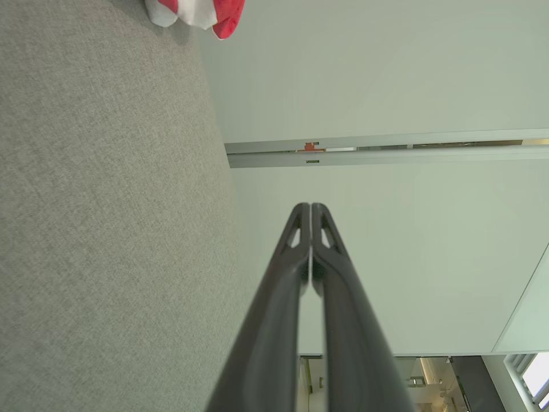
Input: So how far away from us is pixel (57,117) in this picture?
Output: The camera is 16.1 cm from pixel (57,117).
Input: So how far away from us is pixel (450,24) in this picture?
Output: The camera is 53.6 cm from pixel (450,24).
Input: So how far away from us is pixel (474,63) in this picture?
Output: The camera is 57.0 cm from pixel (474,63).
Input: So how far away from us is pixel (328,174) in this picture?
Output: The camera is 76.6 cm from pixel (328,174).
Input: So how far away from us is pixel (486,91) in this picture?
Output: The camera is 60.0 cm from pixel (486,91).
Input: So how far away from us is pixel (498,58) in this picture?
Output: The camera is 55.7 cm from pixel (498,58).
